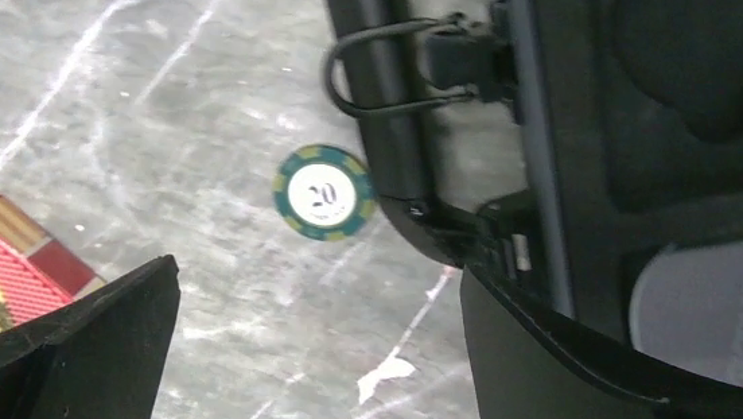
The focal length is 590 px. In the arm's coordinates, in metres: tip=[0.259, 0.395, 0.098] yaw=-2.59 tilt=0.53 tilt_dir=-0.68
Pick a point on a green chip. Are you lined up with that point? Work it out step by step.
Green chip: at (322, 187)
Spot straight below the gripper: (366, 171)
Offset right in the image ≈ -0.018 m
Offset up in the image ≈ -0.008 m
Image right, in the arm's axes = (cos(yaw), sin(yaw)) = (cos(-2.59), sin(-2.59)) = (-0.852, -0.524)
Image up, in the arm's axes = (-sin(yaw), cos(yaw)) = (0.524, -0.852)
Move = offset right · image right + offset up · image up = -0.018 · (-0.852, -0.524) + (-0.008) · (0.524, -0.852) = (0.011, 0.016) m
Target = tip + move = (0.259, 0.395) + (0.011, 0.016) = (0.270, 0.411) m
Distance to move = √(0.011² + 0.016²) = 0.019 m
Lined up (within 0.02 m)? 0.019 < 0.02, so yes
